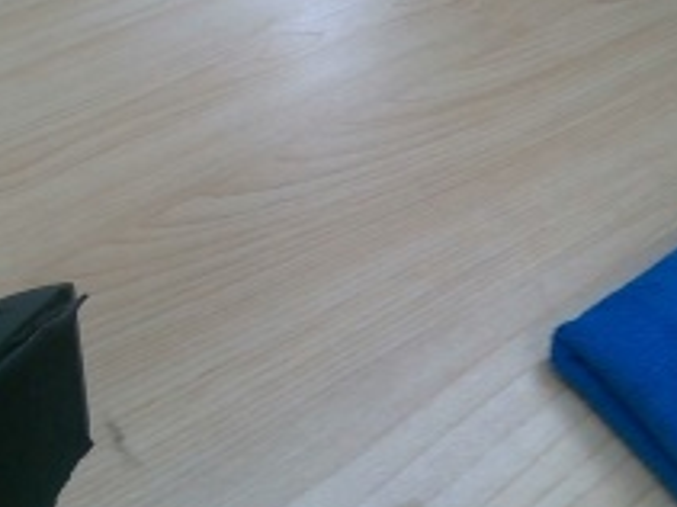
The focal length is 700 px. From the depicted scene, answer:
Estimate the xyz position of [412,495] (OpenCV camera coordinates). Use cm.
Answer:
(1.9, 6.3, 17.9)

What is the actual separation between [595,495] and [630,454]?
16mm

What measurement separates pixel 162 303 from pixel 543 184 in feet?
0.45

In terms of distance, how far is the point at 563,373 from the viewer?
0.639ft

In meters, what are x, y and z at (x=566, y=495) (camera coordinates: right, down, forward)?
(0.059, 0.063, 0.181)

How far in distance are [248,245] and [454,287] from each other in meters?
0.07

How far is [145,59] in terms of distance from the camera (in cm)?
28.0

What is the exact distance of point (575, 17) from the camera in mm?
306

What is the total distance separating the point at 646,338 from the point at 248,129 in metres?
0.15

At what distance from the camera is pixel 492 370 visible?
201 mm

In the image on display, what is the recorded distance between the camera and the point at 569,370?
193mm

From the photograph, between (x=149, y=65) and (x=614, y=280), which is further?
(x=149, y=65)

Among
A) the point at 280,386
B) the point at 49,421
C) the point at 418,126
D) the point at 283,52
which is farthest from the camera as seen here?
the point at 283,52

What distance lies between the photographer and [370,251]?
8.89 inches

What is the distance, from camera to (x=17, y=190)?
23.6cm

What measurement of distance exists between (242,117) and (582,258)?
0.13 meters

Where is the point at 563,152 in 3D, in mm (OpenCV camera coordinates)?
(81, -37, 256)

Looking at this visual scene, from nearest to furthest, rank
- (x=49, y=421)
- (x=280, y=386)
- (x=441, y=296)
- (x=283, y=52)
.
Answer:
(x=49, y=421) < (x=280, y=386) < (x=441, y=296) < (x=283, y=52)

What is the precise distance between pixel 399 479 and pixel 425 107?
0.14 m

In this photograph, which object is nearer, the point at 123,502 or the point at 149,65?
the point at 123,502

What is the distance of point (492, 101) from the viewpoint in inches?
10.69

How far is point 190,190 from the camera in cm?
23.9

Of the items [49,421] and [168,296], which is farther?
[168,296]
